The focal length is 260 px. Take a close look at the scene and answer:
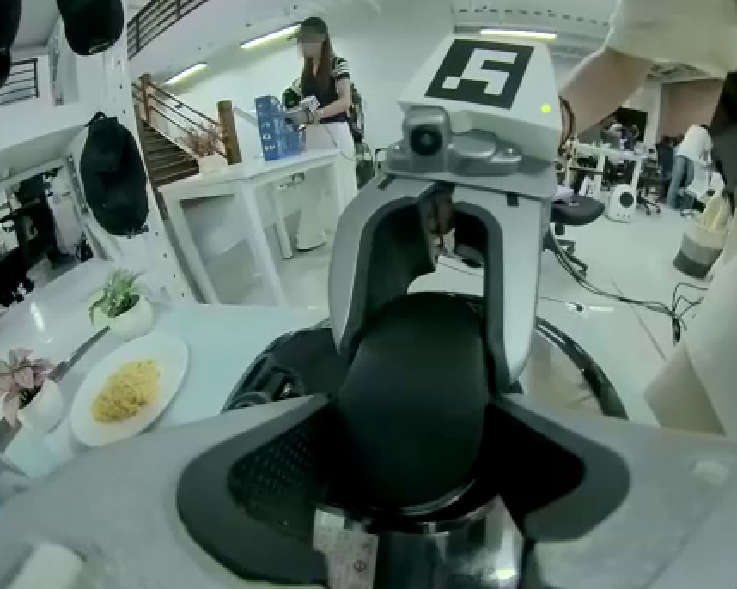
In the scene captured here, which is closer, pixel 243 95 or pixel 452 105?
pixel 452 105

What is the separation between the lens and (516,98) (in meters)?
0.096

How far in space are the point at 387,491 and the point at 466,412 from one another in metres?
0.036

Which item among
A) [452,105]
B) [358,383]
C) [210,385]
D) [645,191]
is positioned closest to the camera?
[358,383]

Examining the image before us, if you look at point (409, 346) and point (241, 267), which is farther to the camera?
point (241, 267)

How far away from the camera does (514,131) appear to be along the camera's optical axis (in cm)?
10.4

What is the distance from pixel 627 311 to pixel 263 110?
2173 mm

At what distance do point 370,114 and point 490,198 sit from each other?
13.820ft

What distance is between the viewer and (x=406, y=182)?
141 mm

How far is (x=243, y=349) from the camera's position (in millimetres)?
266

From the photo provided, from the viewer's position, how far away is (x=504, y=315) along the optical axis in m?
0.097

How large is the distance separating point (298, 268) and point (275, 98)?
112.2 centimetres

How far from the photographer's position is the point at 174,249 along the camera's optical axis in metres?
1.183

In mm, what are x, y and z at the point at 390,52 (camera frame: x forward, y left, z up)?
(2822, -198, 3453)

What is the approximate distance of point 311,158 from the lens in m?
1.207

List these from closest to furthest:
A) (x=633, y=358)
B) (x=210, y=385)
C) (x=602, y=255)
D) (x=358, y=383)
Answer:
(x=358, y=383), (x=210, y=385), (x=633, y=358), (x=602, y=255)

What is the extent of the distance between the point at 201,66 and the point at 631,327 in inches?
256.54

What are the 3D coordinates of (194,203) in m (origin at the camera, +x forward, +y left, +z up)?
(1.294, 0.979, 0.481)

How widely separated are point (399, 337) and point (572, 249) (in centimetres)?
207.8

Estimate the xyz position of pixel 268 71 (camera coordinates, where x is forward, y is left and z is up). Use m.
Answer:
(3.241, 1.725, 3.479)

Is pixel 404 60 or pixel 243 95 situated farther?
pixel 243 95

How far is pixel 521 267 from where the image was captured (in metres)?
0.102

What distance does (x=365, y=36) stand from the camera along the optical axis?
2.758 m
